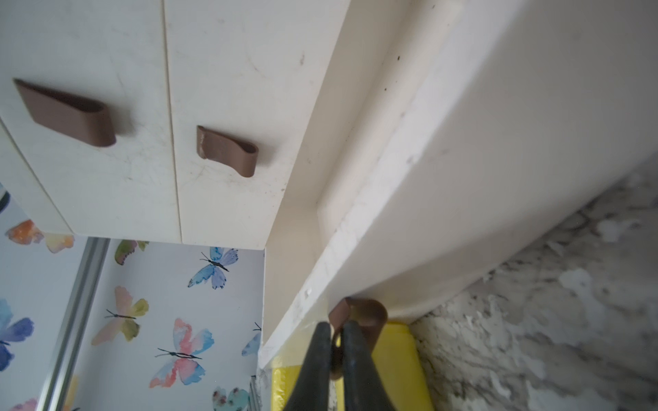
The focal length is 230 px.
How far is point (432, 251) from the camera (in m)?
0.084
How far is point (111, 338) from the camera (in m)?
0.533
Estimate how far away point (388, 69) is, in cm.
18.7
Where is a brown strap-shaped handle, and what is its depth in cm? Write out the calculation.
Location: (218, 147)
Opposite edges: (197, 142), (255, 162)
Size in the image = √((255 − 197)² + (162 − 142)²) = 61 px
Real size ≈ 3.6 cm
Distance from the camera = focal length × real size ÷ size in the image = 230 × 3.6 ÷ 61 = 13.6 cm
